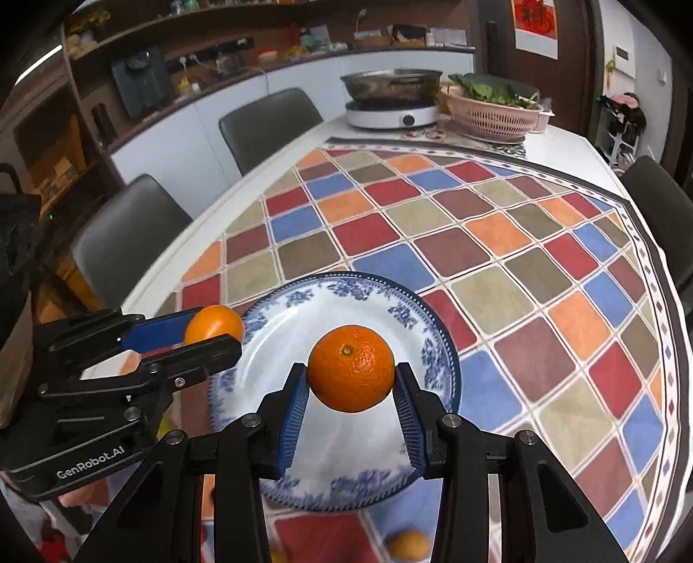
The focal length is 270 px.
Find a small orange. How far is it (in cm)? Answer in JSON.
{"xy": [350, 362], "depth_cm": 10.3}
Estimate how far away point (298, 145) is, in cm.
58.3
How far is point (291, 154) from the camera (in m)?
0.547
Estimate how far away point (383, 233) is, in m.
0.318
